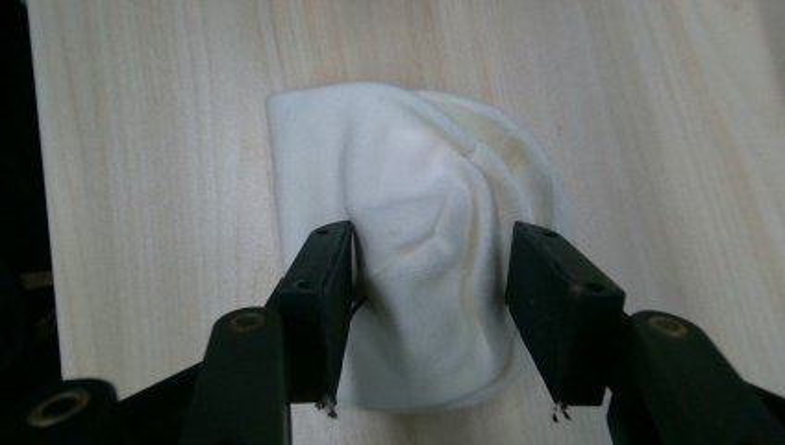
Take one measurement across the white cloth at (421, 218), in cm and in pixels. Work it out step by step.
Real size ≈ 7.9 cm
Endpoints: (409, 92), (441, 407)
Apparent size = sqrt((441 - 409)^2 + (407 - 92)^2) = 317 px
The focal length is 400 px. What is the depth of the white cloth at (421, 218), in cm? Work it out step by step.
Distance = focal length * real size / apparent size = 400 * 7.9 / 317 = 10.0 cm
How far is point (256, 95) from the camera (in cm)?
13.5
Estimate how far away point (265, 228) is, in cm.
12.9
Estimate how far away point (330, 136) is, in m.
0.109
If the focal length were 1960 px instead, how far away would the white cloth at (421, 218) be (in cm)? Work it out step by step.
Distance = focal length * real size / apparent size = 1960 * 7.9 / 317 = 48.8 cm
